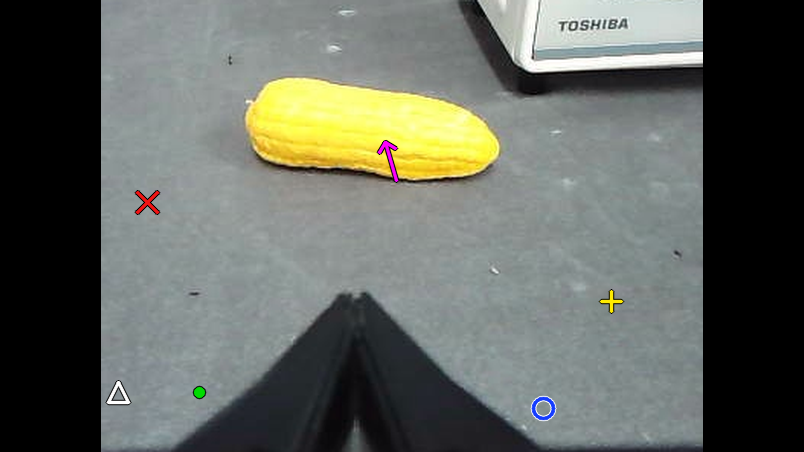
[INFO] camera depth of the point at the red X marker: 14 inches
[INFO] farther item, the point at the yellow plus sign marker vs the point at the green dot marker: The point at the yellow plus sign marker
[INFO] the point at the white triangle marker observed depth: 10 inches
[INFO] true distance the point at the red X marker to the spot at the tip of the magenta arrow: 5 inches
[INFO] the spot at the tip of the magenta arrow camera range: 14 inches
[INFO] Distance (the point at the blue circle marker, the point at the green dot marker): 5 inches
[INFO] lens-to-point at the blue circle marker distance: 10 inches
